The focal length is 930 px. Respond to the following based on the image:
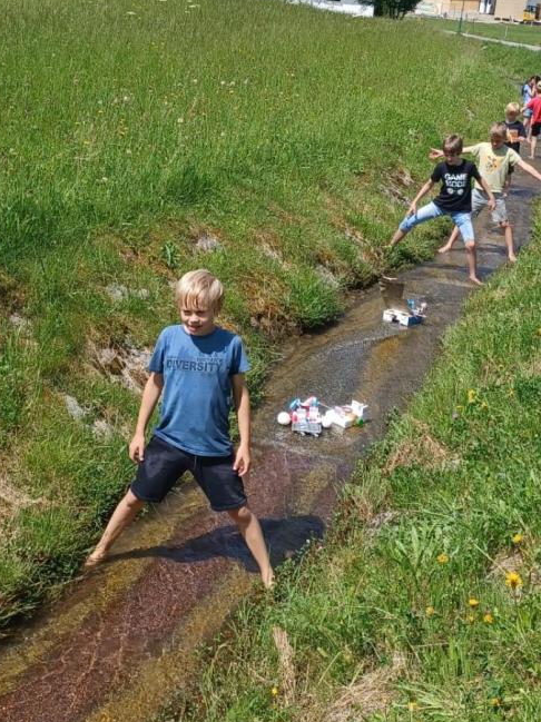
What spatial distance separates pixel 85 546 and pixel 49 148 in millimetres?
4613

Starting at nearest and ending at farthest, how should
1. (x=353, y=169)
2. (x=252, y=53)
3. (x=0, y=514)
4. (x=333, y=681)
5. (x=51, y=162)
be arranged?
(x=333, y=681)
(x=0, y=514)
(x=51, y=162)
(x=353, y=169)
(x=252, y=53)

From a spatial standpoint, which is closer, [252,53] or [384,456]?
[384,456]

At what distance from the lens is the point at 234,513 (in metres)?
5.37

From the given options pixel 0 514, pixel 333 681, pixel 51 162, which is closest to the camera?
pixel 333 681

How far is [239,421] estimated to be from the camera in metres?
5.16

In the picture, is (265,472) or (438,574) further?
(265,472)

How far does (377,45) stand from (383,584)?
23.0m

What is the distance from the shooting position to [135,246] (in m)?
8.20

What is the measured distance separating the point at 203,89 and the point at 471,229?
15.6 ft

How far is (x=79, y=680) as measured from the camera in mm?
4784

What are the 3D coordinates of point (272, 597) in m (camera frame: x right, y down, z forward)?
(0.01, 1.30, 5.36)

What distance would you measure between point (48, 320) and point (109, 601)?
222 centimetres

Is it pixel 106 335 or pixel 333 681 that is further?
pixel 106 335

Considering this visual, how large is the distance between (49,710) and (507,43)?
5575 cm

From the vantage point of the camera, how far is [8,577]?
521 cm

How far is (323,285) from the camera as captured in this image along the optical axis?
9.95 metres

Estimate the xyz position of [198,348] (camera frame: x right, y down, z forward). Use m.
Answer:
(-0.39, -0.07, 5.14)

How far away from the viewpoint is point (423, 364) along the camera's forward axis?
8805 mm

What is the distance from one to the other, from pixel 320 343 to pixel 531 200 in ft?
28.0

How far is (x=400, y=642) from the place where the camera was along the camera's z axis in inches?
179

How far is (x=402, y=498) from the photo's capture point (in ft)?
19.9

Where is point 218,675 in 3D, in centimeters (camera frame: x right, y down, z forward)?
(-26, 154, 480)
